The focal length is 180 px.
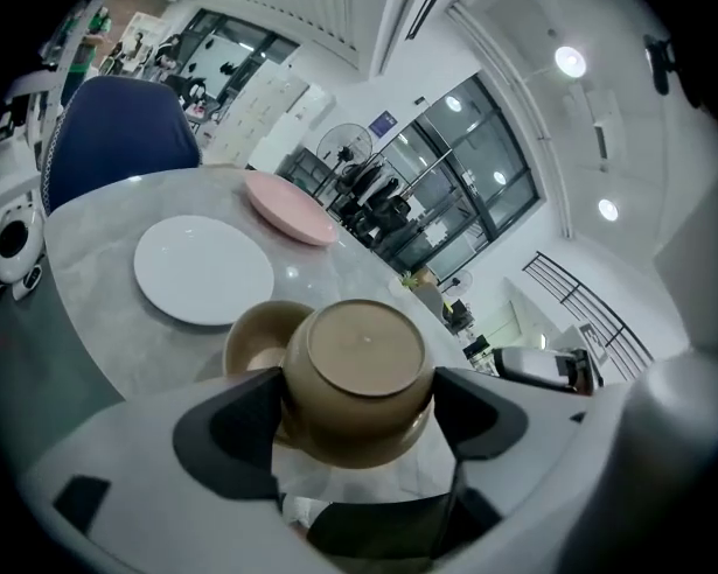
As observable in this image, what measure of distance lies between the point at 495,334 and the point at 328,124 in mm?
7782

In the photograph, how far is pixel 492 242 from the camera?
12.891ft

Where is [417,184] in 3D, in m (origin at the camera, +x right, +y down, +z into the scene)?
(1.201, -2.103, 3.224)

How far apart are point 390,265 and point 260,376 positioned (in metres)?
4.282

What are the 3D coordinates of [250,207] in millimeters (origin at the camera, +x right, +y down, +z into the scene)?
(-202, -149, 281)

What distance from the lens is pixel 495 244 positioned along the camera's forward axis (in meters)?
3.794

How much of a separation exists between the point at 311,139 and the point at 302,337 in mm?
3485

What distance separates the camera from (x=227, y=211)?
227mm

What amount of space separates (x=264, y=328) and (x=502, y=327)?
24.560ft

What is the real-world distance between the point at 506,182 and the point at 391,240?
3.321 m

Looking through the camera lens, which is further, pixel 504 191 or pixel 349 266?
pixel 504 191

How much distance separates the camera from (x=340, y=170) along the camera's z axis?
274.7cm

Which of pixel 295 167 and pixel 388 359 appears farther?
pixel 295 167

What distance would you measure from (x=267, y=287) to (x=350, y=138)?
3.388 m

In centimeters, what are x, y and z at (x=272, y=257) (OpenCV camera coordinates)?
(-13.0, -4.5, 24.8)

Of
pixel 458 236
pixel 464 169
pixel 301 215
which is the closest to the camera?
pixel 301 215

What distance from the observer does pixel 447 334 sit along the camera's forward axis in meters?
0.790

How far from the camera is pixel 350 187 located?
2878 millimetres

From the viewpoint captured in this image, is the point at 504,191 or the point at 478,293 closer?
the point at 504,191

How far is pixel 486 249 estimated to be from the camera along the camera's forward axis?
3.967m

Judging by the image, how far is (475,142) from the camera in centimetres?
270.9

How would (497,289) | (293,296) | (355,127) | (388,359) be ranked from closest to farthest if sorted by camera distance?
(388,359) → (293,296) → (355,127) → (497,289)

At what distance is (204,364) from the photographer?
10.5cm
